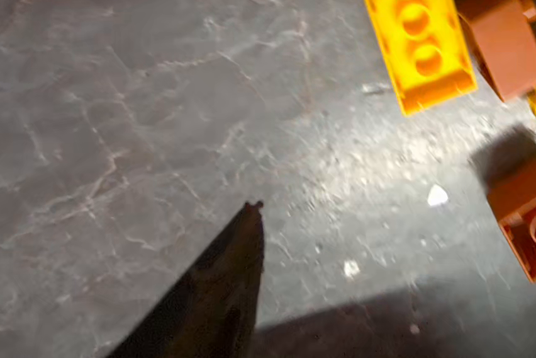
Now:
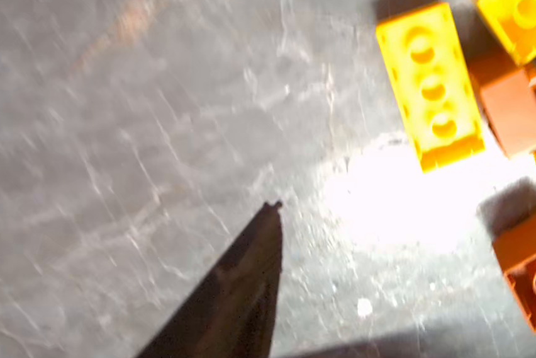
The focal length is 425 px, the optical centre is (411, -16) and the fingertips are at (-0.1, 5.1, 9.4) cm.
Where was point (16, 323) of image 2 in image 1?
out of view
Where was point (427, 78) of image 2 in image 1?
[408, 8]
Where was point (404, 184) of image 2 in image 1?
[389, 136]
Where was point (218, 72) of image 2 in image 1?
[175, 21]
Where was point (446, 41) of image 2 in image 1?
out of view
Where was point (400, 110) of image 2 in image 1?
[380, 48]
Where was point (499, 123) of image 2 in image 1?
[491, 61]
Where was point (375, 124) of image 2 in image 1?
[357, 73]
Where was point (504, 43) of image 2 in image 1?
out of view
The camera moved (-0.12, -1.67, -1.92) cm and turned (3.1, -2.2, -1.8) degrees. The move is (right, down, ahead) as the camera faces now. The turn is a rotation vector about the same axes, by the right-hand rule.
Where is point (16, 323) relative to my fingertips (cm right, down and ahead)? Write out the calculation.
In image 1: out of view, so can't triangulate
Depth by eye ≈ 18.8 cm
Right of the camera ≈ -17.6 cm
Down from the camera ≈ 14.1 cm
Offset = (right, down, depth) - fingertips = (-17.6, 14.1, 18.8) - (-0.1, 5.1, 9.4) = (-17.5, 9.0, 9.4) cm
Between the fingers? no
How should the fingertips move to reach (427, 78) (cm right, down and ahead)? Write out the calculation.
In image 1: (408, 8)
Lens distortion: small, but non-square pixels can throw off triangulation
Depth by eye ≈ 17.7 cm
Right of the camera ≈ 0.7 cm
Down from the camera ≈ 3.7 cm
Offset = (right, down, depth) - fingertips = (0.7, 3.7, 17.7) - (-0.1, 5.1, 9.4) = (0.8, -1.4, 8.3) cm
Between the fingers? no
